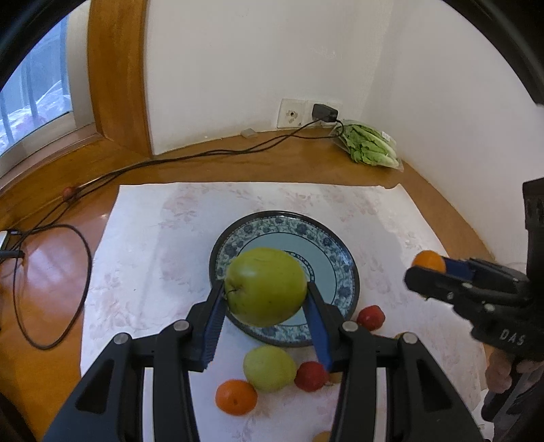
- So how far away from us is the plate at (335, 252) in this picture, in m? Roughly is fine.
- 0.26 m
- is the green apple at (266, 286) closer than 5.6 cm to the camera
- no
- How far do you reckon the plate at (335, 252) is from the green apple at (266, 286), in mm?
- 191 mm
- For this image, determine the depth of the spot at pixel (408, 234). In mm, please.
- 326 mm
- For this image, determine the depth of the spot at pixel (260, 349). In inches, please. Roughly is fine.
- 6 in
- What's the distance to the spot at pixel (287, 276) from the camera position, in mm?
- 97 mm
